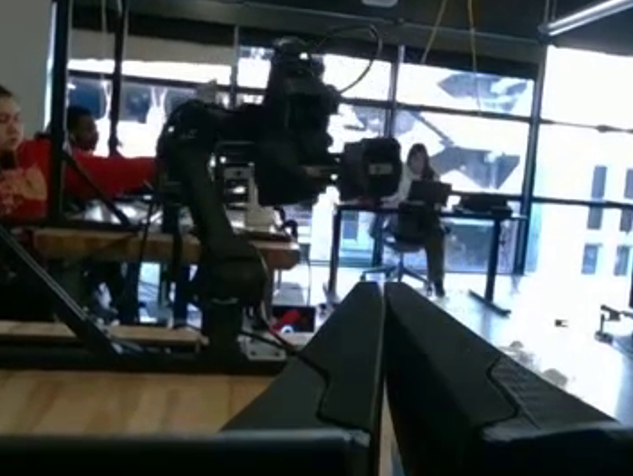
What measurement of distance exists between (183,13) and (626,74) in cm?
358.8

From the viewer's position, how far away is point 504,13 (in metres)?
4.556

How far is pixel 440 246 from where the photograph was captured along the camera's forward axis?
14.380ft

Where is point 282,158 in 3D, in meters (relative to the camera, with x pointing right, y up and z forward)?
(-0.032, 0.076, 0.562)

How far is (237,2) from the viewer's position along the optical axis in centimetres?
421.3

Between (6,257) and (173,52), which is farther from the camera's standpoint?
(173,52)

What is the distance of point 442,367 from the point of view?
0.073 meters

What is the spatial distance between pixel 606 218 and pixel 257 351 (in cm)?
475.8

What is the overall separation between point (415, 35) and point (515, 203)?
5.231 feet

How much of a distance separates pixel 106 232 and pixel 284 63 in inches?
50.67

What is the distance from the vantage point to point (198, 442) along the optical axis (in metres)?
0.036

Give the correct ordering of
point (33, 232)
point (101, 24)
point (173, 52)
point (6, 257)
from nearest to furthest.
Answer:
point (6, 257) < point (33, 232) < point (101, 24) < point (173, 52)

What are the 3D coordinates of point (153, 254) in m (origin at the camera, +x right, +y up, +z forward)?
(-0.465, -0.045, 1.692)

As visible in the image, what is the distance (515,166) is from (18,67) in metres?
3.660

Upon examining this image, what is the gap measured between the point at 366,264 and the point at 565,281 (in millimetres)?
1727

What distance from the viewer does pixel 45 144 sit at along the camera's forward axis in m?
1.891

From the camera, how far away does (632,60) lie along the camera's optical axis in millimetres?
4685

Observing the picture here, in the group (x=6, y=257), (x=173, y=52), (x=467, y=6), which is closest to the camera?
(x=6, y=257)

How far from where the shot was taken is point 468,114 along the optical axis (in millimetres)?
4625

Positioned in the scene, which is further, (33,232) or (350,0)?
(350,0)

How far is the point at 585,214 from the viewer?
4.787m

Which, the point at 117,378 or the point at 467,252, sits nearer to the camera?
the point at 117,378

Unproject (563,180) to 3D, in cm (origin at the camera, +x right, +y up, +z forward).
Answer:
(205.9, 47.7, 475.3)
